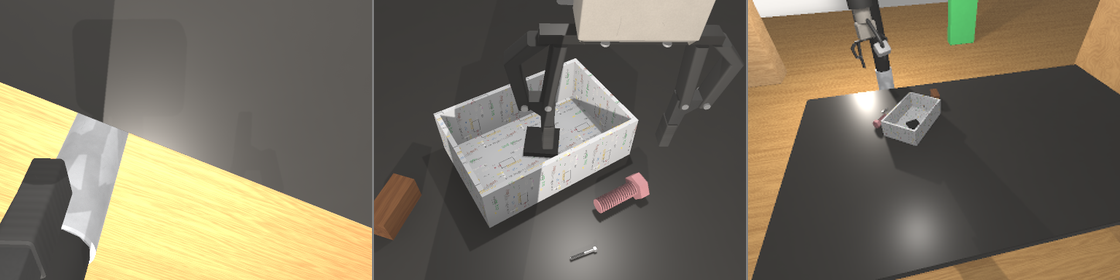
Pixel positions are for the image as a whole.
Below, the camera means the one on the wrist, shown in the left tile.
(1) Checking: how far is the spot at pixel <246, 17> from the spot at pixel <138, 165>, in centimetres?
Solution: 102.2
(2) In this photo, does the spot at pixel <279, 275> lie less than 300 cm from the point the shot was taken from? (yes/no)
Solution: yes
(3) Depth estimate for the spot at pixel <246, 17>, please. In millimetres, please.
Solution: 294
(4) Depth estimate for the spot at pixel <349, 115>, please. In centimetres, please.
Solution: 34.5
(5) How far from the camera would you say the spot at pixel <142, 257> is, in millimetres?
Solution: 1601
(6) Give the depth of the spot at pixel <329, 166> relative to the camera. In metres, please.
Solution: 0.384
